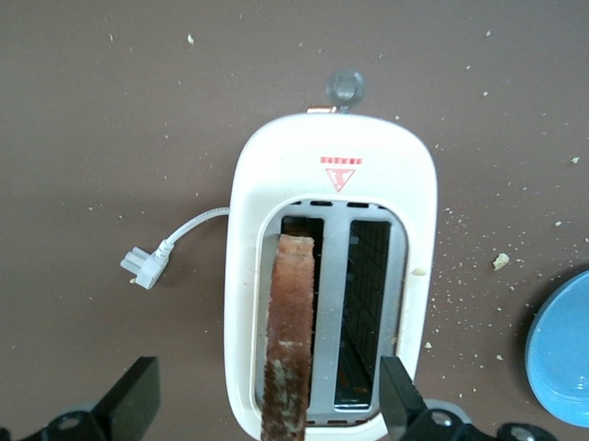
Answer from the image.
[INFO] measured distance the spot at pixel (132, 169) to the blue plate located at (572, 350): 525 mm
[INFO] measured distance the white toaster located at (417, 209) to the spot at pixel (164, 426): 373 mm
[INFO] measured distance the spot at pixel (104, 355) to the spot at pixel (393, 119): 388 mm
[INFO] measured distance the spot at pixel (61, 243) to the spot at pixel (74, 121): 120 mm
